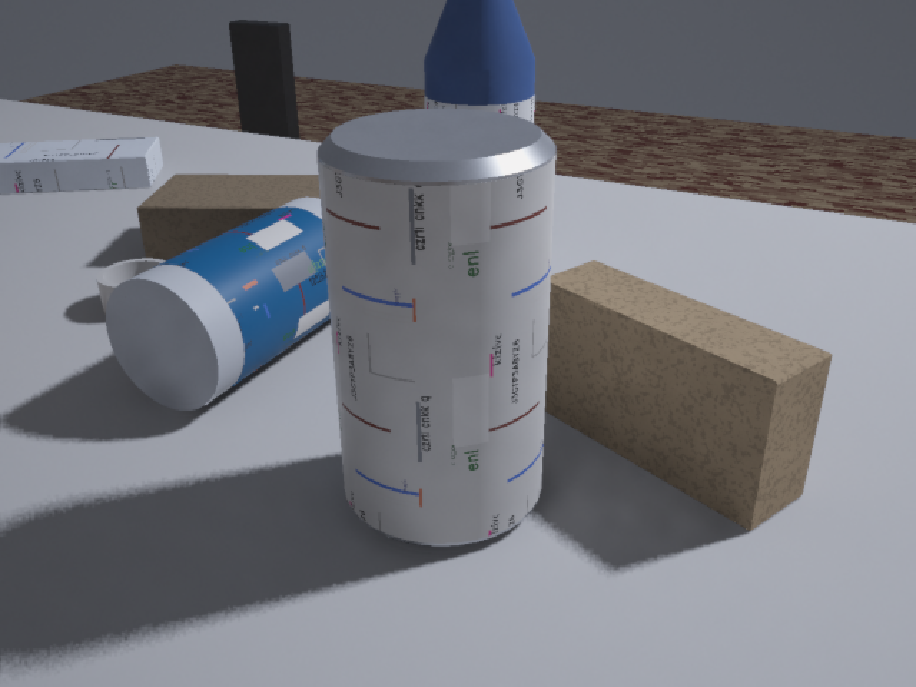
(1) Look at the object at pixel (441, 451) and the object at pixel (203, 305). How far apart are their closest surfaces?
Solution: About 0.060 metres.
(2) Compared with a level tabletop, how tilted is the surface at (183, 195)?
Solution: About 0 deg.
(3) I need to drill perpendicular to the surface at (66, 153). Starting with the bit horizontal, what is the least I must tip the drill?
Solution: About 89 deg.
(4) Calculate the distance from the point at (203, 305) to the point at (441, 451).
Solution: About 0.121 metres.
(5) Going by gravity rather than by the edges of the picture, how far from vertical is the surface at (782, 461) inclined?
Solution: About 0 deg.
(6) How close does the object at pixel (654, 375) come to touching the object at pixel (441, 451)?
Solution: About 0.028 metres.
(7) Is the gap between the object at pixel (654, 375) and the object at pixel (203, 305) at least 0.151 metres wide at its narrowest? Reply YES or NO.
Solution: NO.
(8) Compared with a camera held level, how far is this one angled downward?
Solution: About 27 deg.
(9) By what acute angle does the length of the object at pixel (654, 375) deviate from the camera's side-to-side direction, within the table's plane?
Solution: About 51 deg.
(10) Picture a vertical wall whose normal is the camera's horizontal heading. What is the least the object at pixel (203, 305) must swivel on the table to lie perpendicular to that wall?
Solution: About 27 deg.
